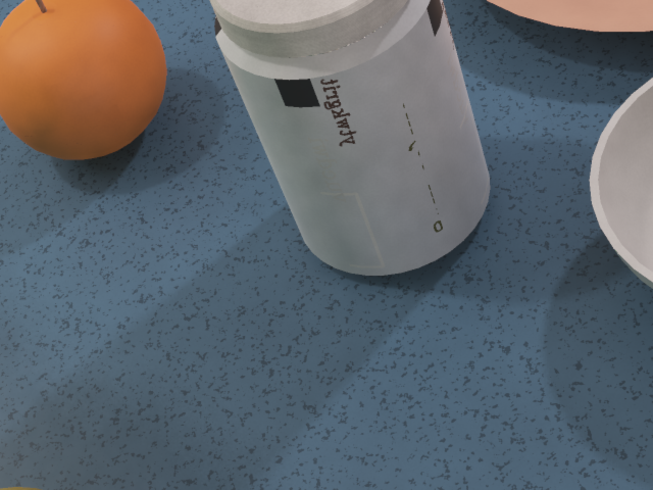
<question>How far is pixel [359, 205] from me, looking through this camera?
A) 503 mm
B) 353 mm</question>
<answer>A</answer>
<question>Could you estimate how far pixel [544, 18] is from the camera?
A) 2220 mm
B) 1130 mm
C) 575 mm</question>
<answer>C</answer>
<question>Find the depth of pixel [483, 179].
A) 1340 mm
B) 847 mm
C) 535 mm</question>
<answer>C</answer>
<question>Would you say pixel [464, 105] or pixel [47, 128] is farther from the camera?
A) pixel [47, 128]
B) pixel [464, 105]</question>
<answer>A</answer>
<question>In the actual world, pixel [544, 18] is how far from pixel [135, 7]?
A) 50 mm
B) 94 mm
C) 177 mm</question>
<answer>C</answer>
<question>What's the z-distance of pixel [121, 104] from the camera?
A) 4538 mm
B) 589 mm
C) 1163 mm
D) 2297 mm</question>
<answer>B</answer>
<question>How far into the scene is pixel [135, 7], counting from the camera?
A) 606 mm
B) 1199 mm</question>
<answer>A</answer>
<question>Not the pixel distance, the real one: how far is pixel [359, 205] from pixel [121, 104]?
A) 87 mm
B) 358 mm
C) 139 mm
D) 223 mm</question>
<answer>C</answer>
